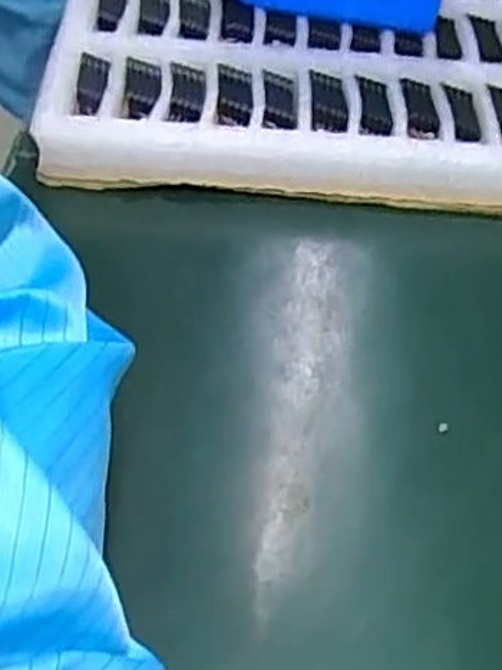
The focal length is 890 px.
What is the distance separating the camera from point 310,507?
341mm

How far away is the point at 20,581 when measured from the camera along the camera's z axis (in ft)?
0.590

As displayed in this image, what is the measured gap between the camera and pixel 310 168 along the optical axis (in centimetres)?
44.5

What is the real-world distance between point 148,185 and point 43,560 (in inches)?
11.61

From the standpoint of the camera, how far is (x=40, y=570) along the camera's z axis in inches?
7.21

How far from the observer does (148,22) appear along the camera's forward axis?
1.683ft

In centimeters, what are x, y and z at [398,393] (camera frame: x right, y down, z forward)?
(6.3, 2.5, 37.7)

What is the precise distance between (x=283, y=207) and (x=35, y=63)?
0.629 metres

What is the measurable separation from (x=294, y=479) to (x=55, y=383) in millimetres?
155

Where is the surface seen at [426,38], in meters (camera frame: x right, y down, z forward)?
(0.101, -0.171, 0.503)

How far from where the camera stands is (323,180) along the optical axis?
44.8 centimetres

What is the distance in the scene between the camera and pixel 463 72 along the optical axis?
489 millimetres

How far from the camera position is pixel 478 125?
458 millimetres

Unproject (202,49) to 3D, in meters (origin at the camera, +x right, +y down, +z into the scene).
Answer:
(-0.026, -0.158, 0.492)

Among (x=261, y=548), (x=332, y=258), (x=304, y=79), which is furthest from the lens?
(x=304, y=79)

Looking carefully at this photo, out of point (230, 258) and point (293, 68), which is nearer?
point (230, 258)

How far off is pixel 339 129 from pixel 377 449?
181 mm

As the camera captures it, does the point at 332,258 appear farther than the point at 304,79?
No

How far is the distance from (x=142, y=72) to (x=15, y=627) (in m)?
0.364

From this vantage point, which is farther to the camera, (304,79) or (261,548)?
(304,79)

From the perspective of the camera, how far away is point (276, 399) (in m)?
0.372

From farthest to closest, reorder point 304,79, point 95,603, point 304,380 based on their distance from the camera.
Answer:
1. point 304,79
2. point 304,380
3. point 95,603

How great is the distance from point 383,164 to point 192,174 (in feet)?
0.316
